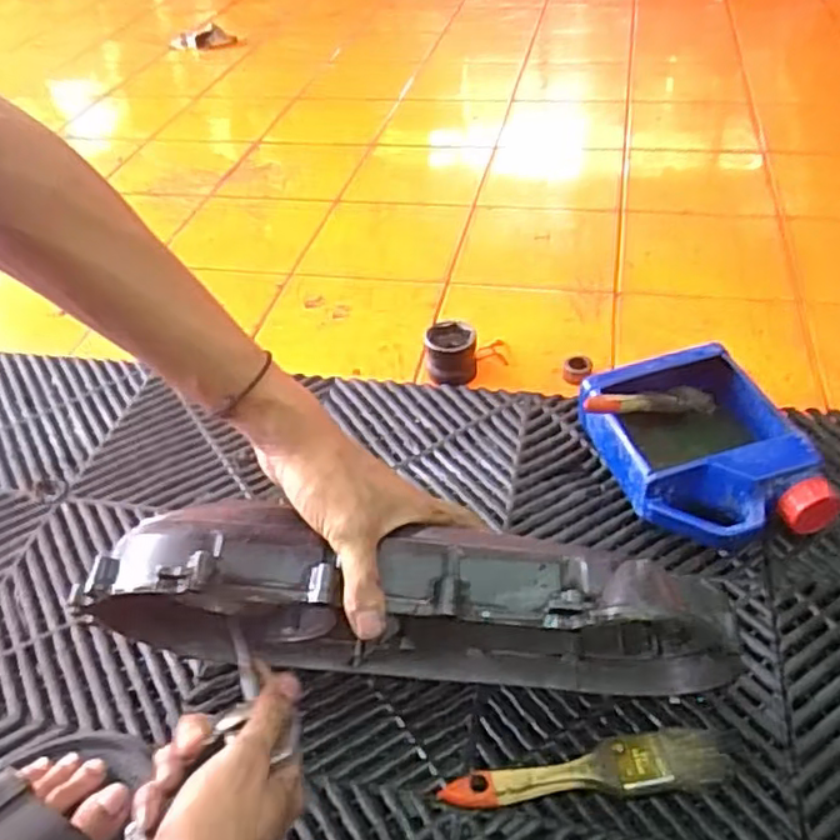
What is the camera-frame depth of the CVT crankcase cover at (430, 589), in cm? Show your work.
Edge pixels: (92, 567), (739, 631)
Physical size across the line of sight ≈ 41.3 cm
Size in the image = √((739 - 92)² + (631 - 567)²) = 650 px
Focal length ≈ 790 px
Depth = focal length · physical size / size in the image = 790 · 41.3 / 650 = 50.2 cm
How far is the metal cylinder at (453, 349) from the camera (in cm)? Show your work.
Edge pixels: (450, 320), (450, 386)
Physical size across the line of sight ≈ 6.8 cm
Size in the image = 386 - 320 = 66 px
Depth = focal length · physical size / size in the image = 790 · 6.8 / 66 = 81.4 cm
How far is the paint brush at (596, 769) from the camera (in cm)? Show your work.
Edge pixels: (439, 788), (732, 762)
Physical size across the line of sight ≈ 18.7 cm
Size in the image = √((732 - 439)² + (788 - 762)²) = 294 px
Depth = focal length · physical size / size in the image = 790 · 18.7 / 294 = 50.2 cm
